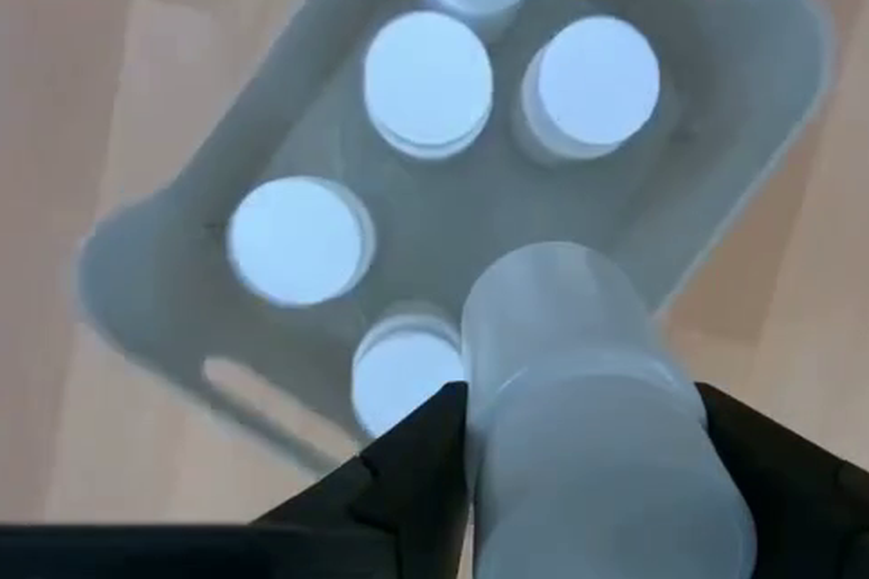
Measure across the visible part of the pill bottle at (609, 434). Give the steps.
Real span ≈ 3.4 cm
Edge pixels: (470, 439), (706, 431)
Span in pixels = √((706 − 470)² + (439 − 431)²) = 236 px
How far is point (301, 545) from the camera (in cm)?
4.3
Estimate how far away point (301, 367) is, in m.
0.245
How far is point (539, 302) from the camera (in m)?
0.107
